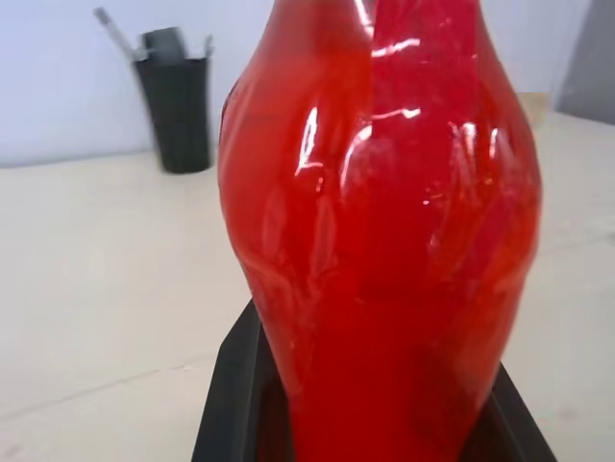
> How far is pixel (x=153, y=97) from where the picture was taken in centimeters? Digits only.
38.4
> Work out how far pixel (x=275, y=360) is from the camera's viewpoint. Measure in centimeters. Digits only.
6.5
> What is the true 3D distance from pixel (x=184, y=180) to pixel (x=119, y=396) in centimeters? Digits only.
27.1
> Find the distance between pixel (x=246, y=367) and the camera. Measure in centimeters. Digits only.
6.3
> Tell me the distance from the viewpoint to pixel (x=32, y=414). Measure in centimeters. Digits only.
17.0
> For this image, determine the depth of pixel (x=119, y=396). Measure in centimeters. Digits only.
17.9
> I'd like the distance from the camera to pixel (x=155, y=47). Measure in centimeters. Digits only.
37.0
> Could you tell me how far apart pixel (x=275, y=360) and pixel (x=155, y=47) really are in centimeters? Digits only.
39.5
